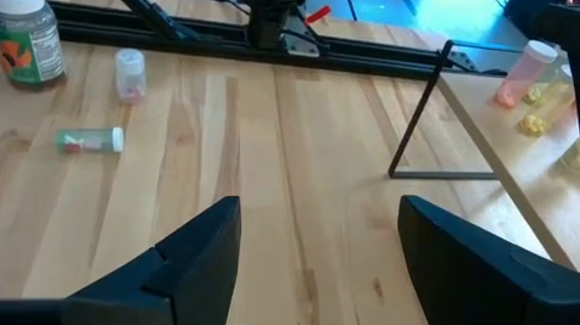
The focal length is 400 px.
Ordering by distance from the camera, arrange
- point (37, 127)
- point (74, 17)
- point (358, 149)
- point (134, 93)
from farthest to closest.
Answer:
point (74, 17) → point (358, 149) → point (134, 93) → point (37, 127)

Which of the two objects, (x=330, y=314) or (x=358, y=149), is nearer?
(x=330, y=314)

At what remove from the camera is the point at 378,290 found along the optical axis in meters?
0.382

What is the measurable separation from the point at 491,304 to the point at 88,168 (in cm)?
41.7

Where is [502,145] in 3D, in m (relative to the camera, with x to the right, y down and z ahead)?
(0.182, -0.015, 0.335)

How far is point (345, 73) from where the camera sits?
63.3 centimetres

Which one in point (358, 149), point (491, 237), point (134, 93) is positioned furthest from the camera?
point (358, 149)

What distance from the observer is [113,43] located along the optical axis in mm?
553

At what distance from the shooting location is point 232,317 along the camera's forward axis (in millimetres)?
337

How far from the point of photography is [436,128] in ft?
1.905

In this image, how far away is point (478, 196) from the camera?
0.498 metres

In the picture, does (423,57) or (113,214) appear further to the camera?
(423,57)

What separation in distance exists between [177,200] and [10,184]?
156 mm

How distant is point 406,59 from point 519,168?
41.1cm

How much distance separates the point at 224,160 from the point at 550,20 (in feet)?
1.088

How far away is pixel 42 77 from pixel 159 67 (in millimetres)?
144

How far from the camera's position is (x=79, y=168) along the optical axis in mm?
406

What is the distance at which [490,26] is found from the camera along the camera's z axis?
9.754ft

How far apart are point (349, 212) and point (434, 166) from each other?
0.159m

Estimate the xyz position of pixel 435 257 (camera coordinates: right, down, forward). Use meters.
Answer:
(0.032, 0.021, 0.087)

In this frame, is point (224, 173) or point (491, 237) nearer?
point (491, 237)

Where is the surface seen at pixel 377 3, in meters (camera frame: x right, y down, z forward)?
(0.640, -1.170, 2.842)

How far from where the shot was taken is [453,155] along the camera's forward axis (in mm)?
546
